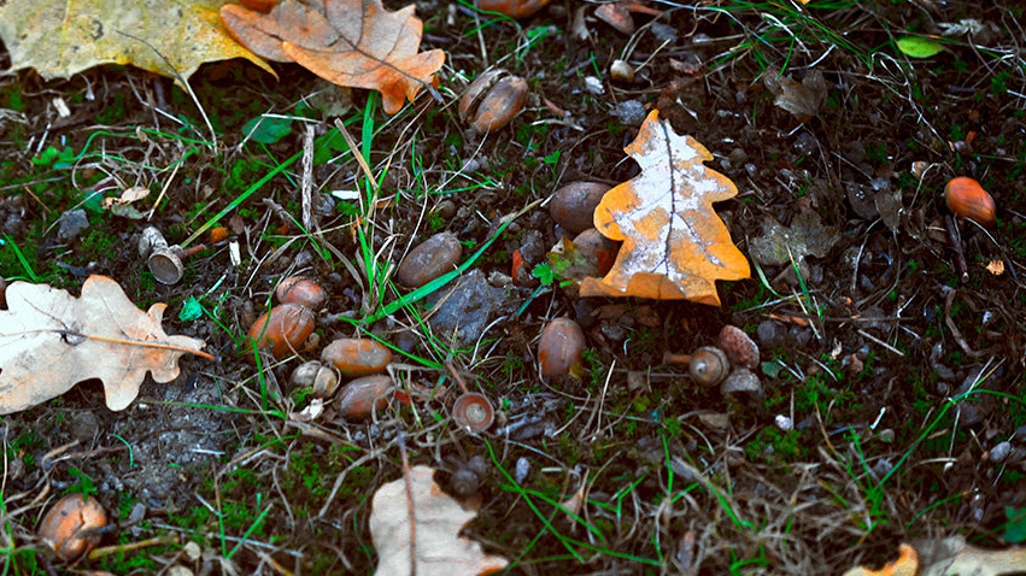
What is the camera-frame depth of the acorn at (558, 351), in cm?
77.6
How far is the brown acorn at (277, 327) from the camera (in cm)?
78.6
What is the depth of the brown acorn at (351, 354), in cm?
78.1
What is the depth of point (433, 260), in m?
0.797
